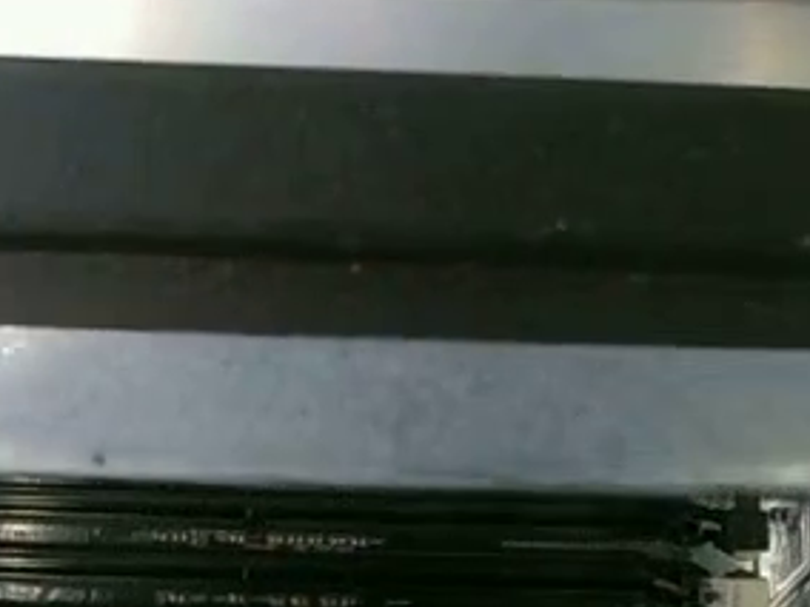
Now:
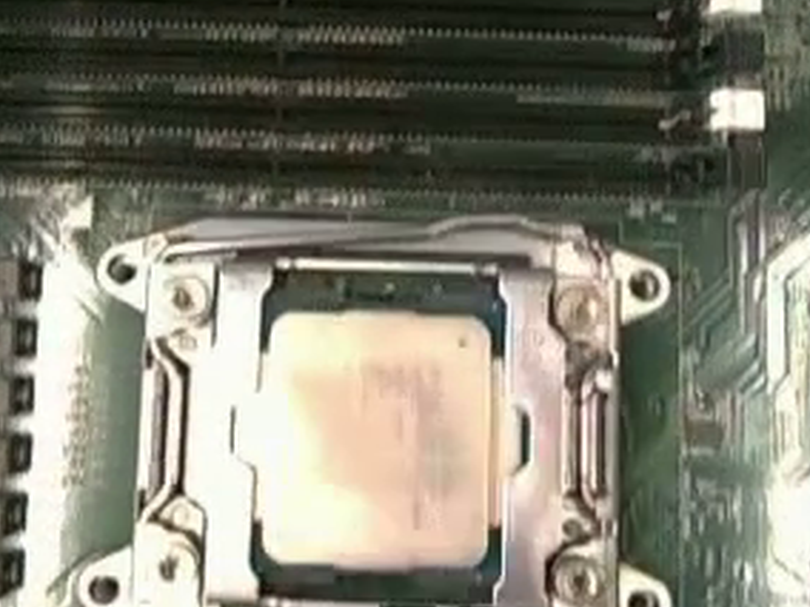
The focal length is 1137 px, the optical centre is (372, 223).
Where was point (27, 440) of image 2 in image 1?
out of view
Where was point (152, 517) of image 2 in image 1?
out of view
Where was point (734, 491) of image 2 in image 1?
out of view
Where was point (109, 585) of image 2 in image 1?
out of view
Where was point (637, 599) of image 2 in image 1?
out of view
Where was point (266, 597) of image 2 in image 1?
out of view
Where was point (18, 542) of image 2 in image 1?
out of view
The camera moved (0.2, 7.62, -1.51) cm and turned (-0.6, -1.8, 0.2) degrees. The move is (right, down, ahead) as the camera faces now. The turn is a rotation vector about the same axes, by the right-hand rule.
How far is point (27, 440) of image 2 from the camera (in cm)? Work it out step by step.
Same point in image 1: out of view, so can't triangulate
Depth ≈ 19.9 cm
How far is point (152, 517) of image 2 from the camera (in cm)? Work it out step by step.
Same point in image 1: out of view, so can't triangulate
Depth ≈ 19.5 cm
